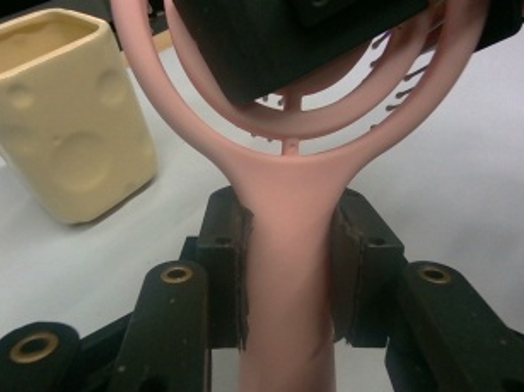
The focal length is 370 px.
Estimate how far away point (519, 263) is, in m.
0.20
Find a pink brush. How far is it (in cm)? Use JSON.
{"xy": [287, 184], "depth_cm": 7.7}
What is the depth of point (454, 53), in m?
0.08
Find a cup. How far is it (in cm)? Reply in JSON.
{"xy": [34, 72], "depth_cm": 18.3}
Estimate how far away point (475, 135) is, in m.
0.28
